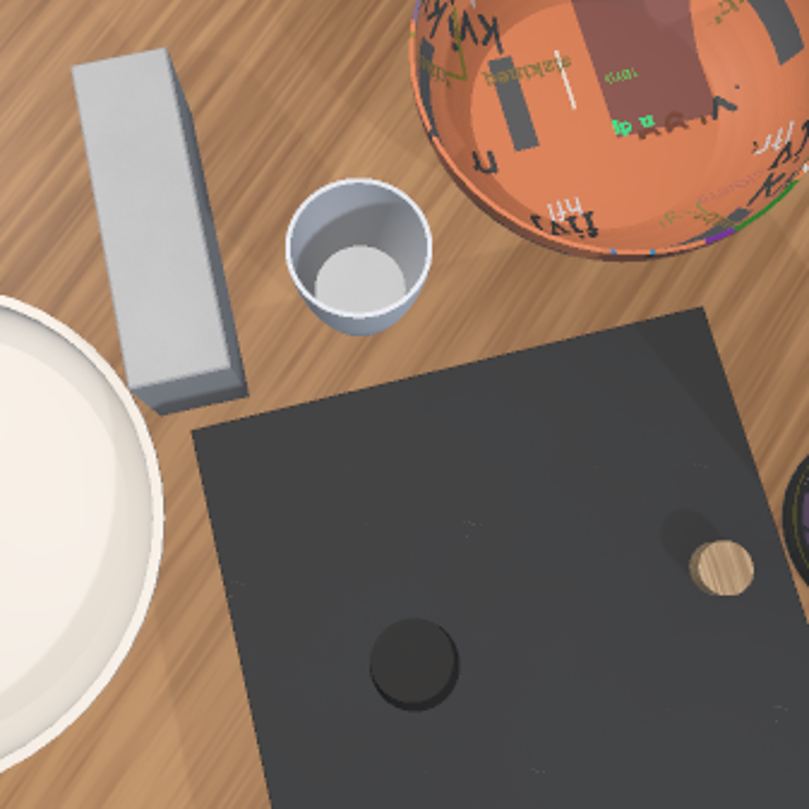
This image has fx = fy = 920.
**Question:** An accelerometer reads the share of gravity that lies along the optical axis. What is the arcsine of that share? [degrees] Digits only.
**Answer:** 79

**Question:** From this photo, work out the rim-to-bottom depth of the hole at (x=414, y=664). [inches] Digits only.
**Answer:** 0.9

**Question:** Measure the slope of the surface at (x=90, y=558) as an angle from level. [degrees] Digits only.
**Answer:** 0

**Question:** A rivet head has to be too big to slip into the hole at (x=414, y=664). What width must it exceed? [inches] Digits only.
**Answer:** 1.1

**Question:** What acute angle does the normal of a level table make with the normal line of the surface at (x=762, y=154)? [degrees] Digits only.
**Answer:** 53

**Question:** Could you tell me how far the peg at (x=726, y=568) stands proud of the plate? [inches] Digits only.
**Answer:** 0.3

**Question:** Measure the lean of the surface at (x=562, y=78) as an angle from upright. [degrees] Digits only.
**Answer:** 90

